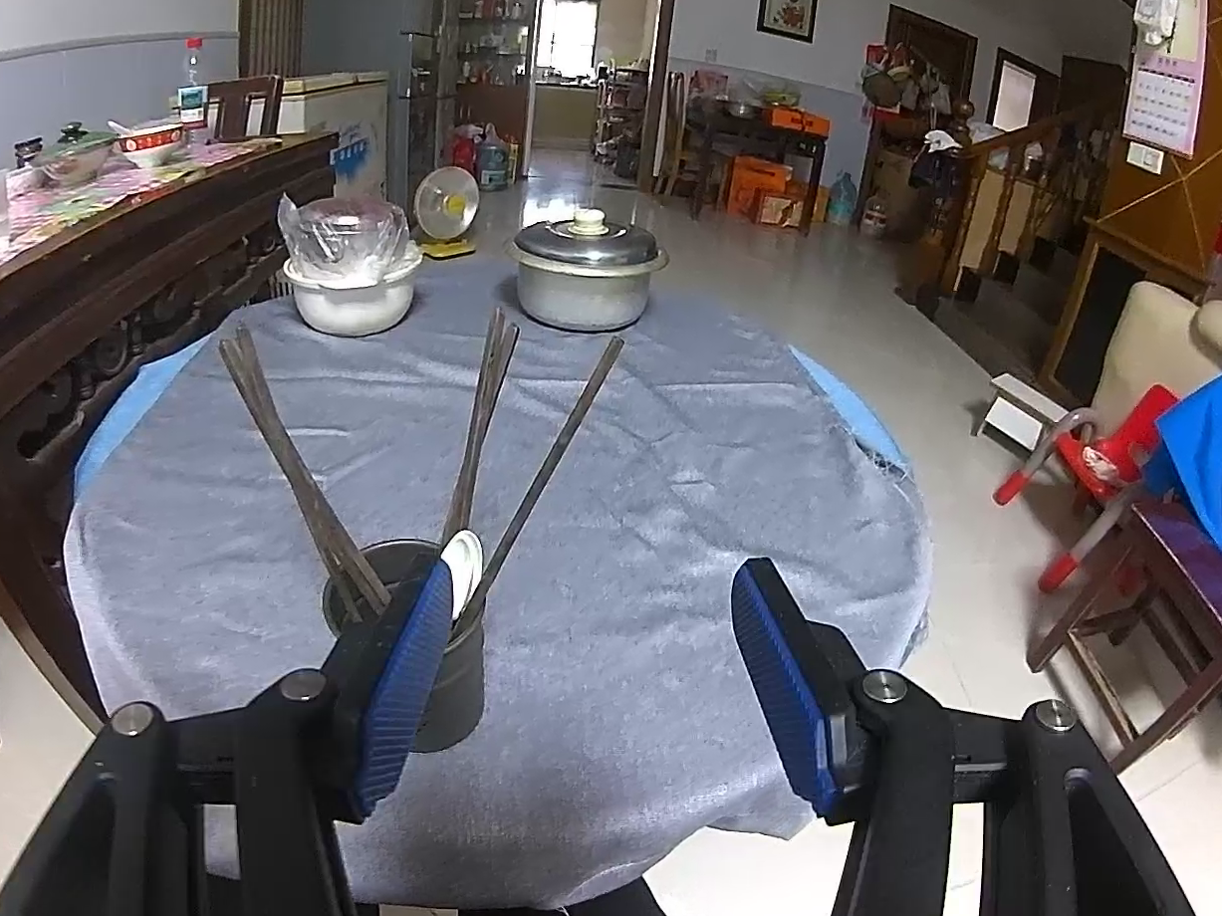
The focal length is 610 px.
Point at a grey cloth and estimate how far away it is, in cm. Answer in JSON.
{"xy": [617, 739], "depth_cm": 32.4}
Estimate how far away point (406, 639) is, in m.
0.091
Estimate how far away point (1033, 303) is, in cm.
253.7
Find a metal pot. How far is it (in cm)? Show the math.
Pixel: (585, 272)
Edges: (517, 287), (665, 253)
Size in pixels = √((665 − 517)² + (287 − 253)²) = 152 px
True size ≈ 20.0 cm
Distance = focal length × true size / size in pixels = 610 × 20.0 / 152 = 80.3 cm
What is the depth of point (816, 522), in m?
0.514
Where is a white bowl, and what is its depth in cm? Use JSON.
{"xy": [347, 312], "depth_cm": 70.2}
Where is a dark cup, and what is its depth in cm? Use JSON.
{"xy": [452, 712], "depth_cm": 29.2}
